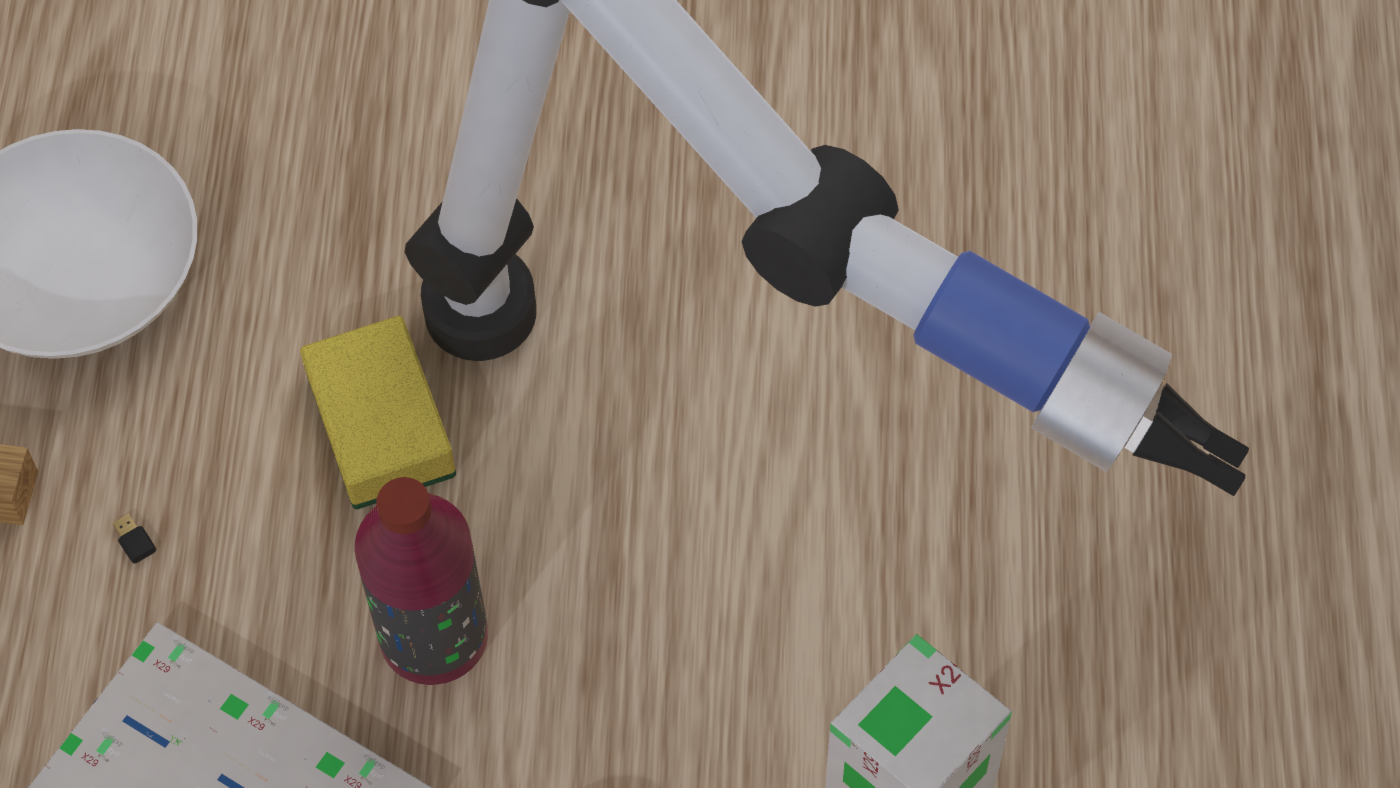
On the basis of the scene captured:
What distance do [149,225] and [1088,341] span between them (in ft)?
2.488

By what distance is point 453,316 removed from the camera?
6.034 feet

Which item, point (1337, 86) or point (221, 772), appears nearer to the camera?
point (221, 772)

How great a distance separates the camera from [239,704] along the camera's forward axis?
172.5 cm

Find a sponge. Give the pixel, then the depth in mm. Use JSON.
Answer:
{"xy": [377, 409], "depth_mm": 1804}

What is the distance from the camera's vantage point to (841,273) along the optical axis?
1.439m

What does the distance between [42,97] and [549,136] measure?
1.165ft

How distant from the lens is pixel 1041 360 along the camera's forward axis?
1421 mm

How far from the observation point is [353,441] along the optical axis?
1793mm

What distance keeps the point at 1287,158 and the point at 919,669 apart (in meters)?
0.577

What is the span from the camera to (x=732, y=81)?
1433 millimetres

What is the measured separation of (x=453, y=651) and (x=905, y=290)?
43.4 centimetres

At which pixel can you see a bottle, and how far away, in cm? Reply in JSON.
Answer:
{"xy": [421, 584], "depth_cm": 163.5}

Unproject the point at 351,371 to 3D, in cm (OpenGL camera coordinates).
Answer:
(-22.4, 1.4, -181.7)

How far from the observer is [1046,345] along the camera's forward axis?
142.1 centimetres

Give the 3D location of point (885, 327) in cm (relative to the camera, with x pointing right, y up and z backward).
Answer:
(12.3, 4.4, -187.2)

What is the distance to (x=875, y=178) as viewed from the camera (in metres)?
1.447

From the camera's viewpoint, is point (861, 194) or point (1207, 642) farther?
point (1207, 642)
